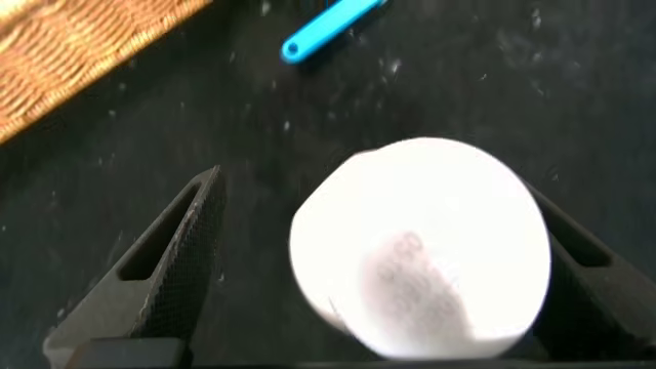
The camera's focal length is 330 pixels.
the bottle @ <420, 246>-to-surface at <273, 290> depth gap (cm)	13.2
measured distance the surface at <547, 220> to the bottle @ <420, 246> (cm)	4.6
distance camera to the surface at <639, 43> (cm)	21.7
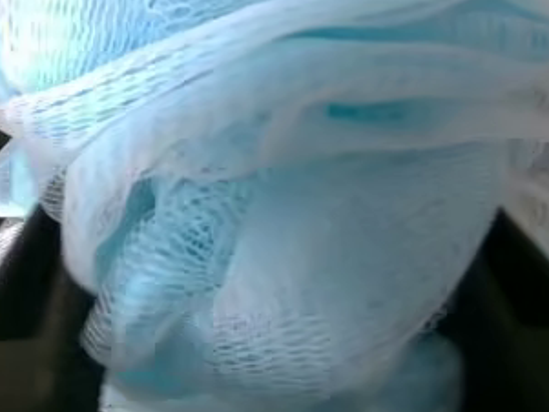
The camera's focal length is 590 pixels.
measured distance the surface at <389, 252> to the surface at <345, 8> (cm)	3.1
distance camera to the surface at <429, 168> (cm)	7.8
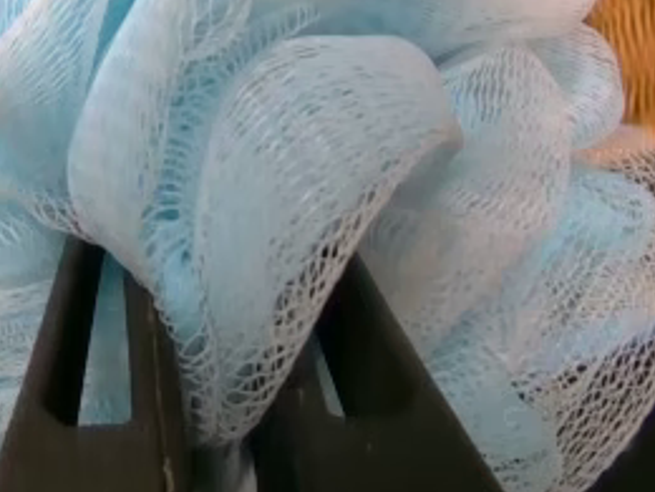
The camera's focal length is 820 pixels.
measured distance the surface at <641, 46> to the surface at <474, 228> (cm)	25.0
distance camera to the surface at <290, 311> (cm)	9.7
